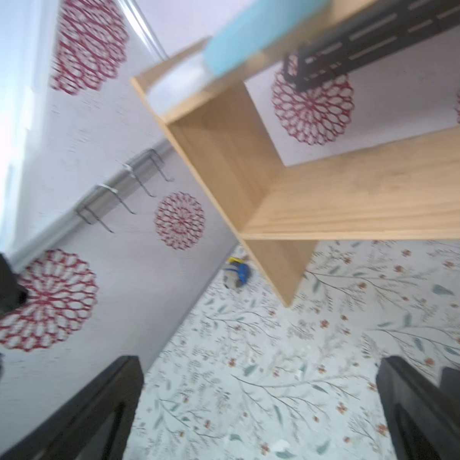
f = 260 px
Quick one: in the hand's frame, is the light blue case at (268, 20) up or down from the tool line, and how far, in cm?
Up: 12 cm.
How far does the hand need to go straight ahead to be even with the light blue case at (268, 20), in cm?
Roughly 12 cm.
